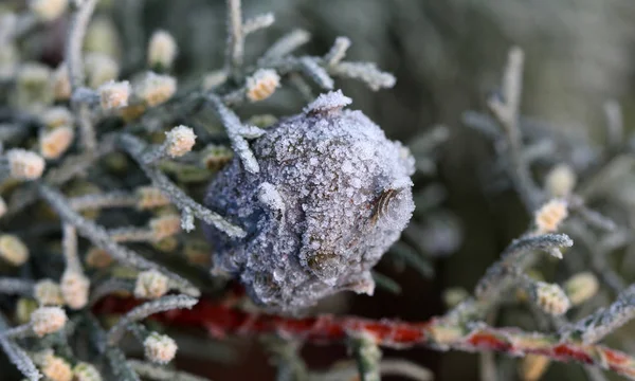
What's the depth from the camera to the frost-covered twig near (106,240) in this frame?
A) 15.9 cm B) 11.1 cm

B

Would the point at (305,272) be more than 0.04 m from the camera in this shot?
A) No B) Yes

B

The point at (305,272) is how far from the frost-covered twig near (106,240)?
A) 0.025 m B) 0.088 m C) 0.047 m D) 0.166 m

A

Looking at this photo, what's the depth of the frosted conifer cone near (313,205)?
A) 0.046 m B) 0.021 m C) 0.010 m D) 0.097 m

D

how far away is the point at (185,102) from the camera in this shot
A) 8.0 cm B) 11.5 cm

B

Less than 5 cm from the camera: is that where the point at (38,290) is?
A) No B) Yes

A

